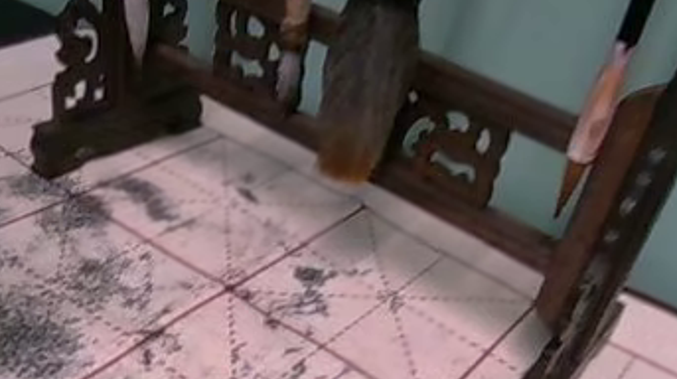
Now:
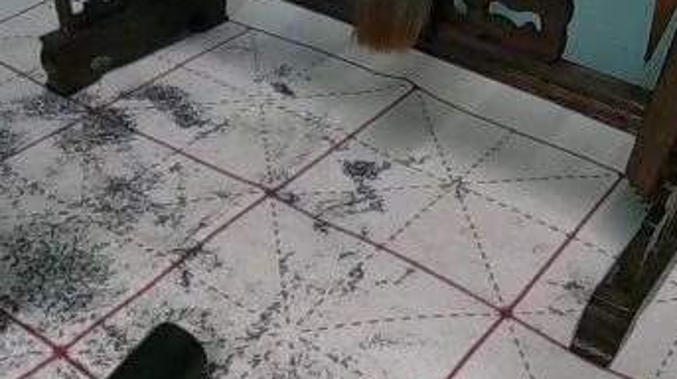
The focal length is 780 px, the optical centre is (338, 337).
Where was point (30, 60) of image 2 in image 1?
[18, 142]
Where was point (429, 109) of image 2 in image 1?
[374, 227]
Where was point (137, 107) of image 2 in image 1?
[113, 197]
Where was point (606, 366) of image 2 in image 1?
out of view
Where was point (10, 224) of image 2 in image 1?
out of view
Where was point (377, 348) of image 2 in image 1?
out of view
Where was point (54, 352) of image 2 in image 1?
out of view
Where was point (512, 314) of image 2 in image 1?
out of view
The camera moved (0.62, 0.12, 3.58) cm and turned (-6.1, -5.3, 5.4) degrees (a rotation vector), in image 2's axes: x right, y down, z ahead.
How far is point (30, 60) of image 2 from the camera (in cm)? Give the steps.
Match in image 1: (18, 142)
Lens distortion: small
With the camera's turn undone = (18, 142) rotated by (6.1, 5.3, -5.4) degrees = (71, 87)
Disparity in x = 71 - 30 = 41 px
Pixels from centre = 71 - 338 = -267 px
Depth = (focal length * move right - pixels from centre * move ahead) / disparity = (780 * 0.62 - (-267) * 3.58) / 41 = (483.6 - (-955.86)) / 41 = 1439.46 / 41 = 35.1 cm
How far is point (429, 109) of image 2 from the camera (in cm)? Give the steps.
Match in image 1: (374, 227)
Lens distortion: small
With the camera's turn undone = (374, 227) rotated by (6.1, 5.3, -5.4) degrees = (433, 133)
Disparity in y = 133 - 109 = 24 px
Pixels from centre = 133 - 337 = -204 px
Depth = (focal length * move down - pixels from centre * move ahead) / disparity = (780 * 0.12 - (-204) * 3.58) / 24 = (93.6 - (-730.32)) / 24 = 823.92 / 24 = 34.3 cm
